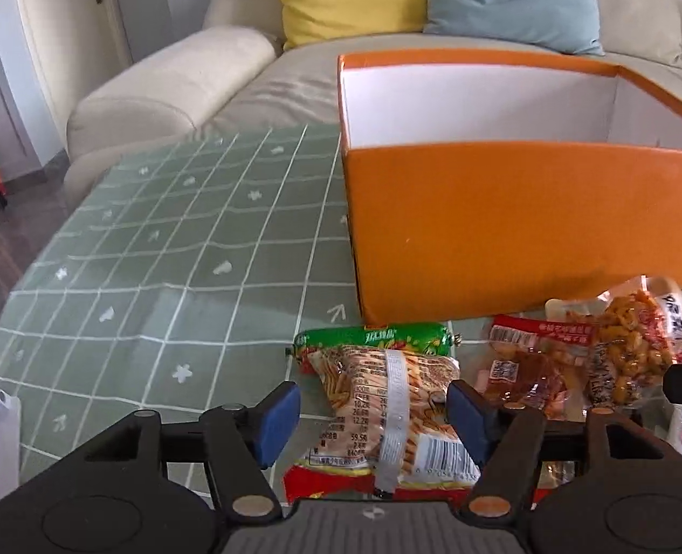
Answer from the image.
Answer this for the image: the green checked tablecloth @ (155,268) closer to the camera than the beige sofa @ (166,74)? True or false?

true

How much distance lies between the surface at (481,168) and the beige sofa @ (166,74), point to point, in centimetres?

70.5 cm

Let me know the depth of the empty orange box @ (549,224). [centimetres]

18.7 cm

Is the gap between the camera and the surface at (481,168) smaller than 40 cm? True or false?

true

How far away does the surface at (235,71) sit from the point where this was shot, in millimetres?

758 mm

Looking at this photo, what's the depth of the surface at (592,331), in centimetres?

19.6 cm

